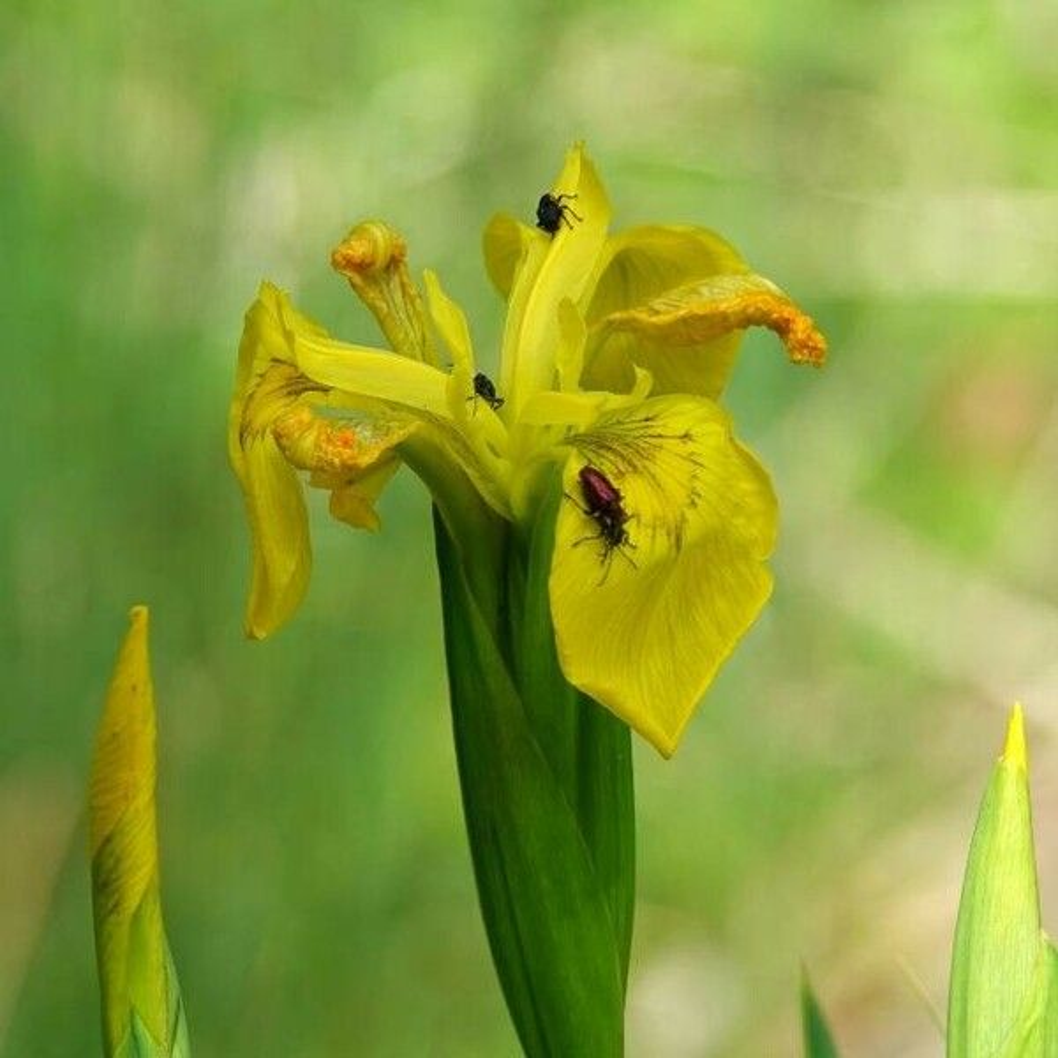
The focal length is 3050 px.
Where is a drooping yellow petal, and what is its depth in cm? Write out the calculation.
Location: (660, 563)
Edge pixels: (635, 729), (685, 397)
Size in the image = √((685 − 635)² + (729 − 397)²) = 336 px
Actual size ≈ 4.2 cm
Depth = focal length × actual size / size in the image = 3050 × 4.2 / 336 = 38.1 cm
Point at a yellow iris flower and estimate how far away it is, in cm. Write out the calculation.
Location: (558, 415)
Edge pixels: (245, 341), (774, 510)
Size in the image = √((774 − 245)² + (510 − 341)²) = 555 px
Actual size ≈ 7.4 cm
Depth = focal length × actual size / size in the image = 3050 × 7.4 / 555 = 40.7 cm
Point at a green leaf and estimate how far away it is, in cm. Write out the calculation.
Location: (529, 850)
Edge pixels: (434, 522), (593, 1057)
Size in the image = √((593 − 434)² + (1057 − 522)²) = 558 px
Actual size ≈ 7.3 cm
Depth = focal length × actual size / size in the image = 3050 × 7.3 / 558 = 39.9 cm
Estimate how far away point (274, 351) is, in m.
0.415
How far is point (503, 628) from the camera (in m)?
0.404
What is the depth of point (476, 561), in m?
0.406
